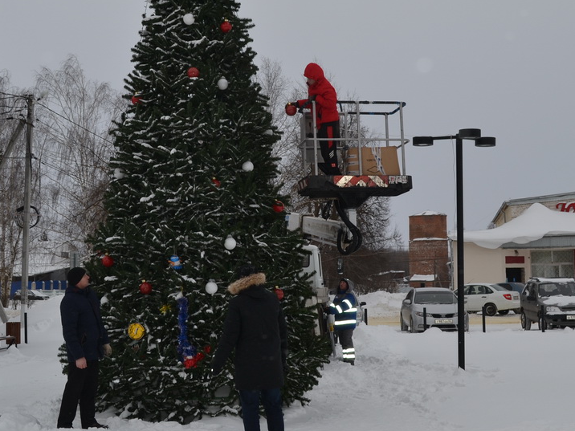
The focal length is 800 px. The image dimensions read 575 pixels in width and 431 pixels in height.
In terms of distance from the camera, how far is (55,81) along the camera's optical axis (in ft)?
129

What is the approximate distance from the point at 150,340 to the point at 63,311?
1.18 meters

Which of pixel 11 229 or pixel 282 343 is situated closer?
pixel 282 343

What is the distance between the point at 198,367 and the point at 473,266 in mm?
42675

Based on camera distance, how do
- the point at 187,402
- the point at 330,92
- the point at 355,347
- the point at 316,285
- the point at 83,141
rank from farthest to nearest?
1. the point at 83,141
2. the point at 355,347
3. the point at 316,285
4. the point at 330,92
5. the point at 187,402

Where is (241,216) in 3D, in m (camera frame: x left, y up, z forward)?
(0.55, -0.01, 9.42)

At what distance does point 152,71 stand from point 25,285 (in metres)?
16.1

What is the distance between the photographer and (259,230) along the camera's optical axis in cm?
942

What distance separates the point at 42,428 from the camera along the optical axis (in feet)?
27.9

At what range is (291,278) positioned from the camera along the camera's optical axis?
941 cm

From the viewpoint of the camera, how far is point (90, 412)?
8.58 m

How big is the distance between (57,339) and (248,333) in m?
19.3

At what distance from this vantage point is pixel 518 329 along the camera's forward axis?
28.0 meters

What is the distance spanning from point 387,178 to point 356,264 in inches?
1352

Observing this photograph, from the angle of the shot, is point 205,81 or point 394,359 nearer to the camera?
point 205,81

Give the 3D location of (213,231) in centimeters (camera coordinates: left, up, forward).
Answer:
(87, -19, 930)

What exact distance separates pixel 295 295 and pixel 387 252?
41.7 m

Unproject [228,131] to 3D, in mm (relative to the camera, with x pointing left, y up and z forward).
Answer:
(712, 1016, 9567)

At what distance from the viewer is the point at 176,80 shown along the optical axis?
9.69 meters

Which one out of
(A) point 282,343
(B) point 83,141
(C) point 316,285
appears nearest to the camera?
(A) point 282,343

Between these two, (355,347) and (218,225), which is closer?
(218,225)

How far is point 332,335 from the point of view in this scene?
17687 mm

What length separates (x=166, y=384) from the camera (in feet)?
29.0
